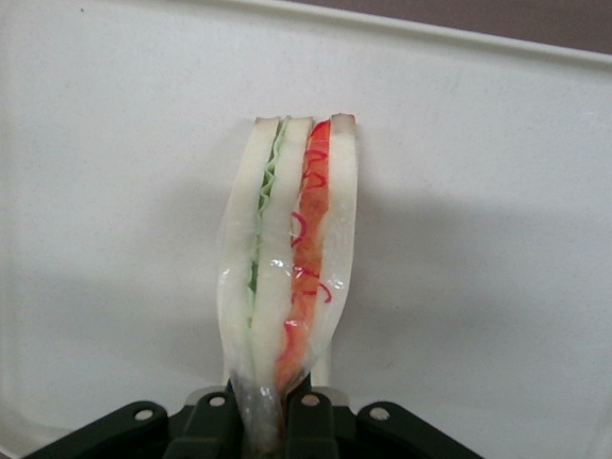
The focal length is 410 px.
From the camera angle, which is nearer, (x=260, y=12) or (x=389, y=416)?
(x=389, y=416)

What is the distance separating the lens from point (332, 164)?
0.16 metres

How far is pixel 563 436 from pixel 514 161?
0.17m

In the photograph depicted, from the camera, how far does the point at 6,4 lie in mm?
191

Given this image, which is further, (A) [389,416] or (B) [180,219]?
(B) [180,219]

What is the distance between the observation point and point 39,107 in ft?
0.66

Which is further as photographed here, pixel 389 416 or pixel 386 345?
pixel 386 345

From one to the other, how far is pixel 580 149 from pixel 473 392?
144mm

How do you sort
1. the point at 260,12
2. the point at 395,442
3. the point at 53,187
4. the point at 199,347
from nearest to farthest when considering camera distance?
the point at 395,442
the point at 260,12
the point at 53,187
the point at 199,347

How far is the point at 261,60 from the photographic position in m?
0.20

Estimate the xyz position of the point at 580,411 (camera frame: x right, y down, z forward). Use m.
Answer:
(0.162, 0.107, 0.240)

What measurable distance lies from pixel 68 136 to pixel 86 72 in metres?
0.03

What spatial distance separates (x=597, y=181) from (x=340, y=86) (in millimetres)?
138

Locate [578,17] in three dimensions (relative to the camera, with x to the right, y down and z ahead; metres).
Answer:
(0.125, -0.097, 0.189)

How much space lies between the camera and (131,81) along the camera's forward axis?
0.652ft

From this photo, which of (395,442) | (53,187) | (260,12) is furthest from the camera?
(53,187)

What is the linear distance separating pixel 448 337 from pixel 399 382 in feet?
0.13

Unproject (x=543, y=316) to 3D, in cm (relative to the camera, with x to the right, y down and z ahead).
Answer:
(13.1, 4.8, 22.5)

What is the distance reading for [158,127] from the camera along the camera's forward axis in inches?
8.03

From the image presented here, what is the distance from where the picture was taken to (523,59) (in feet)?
0.63

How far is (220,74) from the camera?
0.20 meters

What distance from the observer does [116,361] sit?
23.6 cm
